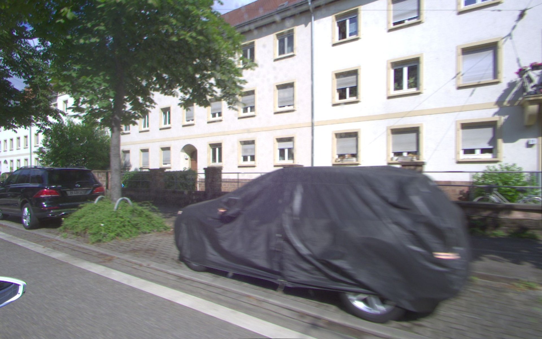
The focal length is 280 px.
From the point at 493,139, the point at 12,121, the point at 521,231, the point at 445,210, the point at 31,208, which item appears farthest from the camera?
the point at 12,121

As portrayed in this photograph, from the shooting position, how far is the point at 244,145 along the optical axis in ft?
58.8

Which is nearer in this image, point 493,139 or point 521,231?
point 521,231

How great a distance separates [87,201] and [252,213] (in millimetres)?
6048

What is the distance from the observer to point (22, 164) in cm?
3818

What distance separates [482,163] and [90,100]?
14142mm

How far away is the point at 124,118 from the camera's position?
318 inches

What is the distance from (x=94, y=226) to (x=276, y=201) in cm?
527

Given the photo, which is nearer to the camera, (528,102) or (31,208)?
(31,208)

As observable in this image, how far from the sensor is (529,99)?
386 inches

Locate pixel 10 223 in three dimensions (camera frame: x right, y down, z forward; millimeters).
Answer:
(-8254, 1468, 8759)

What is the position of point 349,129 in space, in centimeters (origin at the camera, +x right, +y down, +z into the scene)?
(399, -220, 1406)

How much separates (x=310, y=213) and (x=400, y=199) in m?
1.03

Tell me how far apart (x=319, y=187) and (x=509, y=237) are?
17.5 feet

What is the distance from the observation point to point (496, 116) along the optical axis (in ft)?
36.0

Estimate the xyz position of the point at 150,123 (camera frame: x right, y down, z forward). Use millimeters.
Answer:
(-9960, -4059, 22839)

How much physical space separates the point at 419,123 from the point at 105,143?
23809 mm

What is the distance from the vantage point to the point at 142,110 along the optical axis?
8.44m

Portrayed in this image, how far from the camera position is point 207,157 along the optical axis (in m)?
19.5

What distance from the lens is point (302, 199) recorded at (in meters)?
3.57

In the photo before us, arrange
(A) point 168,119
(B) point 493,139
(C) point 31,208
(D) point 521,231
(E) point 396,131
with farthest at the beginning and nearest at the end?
(A) point 168,119
(E) point 396,131
(B) point 493,139
(C) point 31,208
(D) point 521,231

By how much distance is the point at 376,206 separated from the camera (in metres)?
3.01
